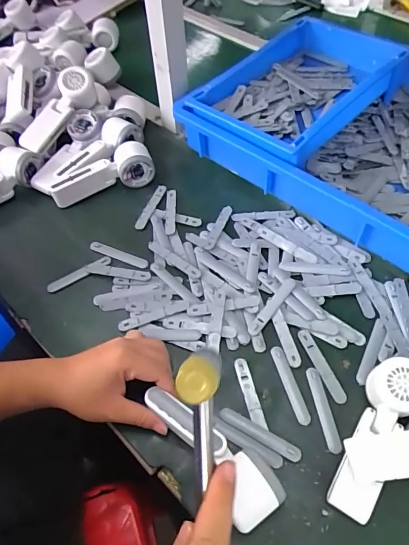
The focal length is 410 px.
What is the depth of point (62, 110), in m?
0.699
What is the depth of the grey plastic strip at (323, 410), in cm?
47.1
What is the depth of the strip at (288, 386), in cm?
48.7
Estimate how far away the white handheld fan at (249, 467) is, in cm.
41.8
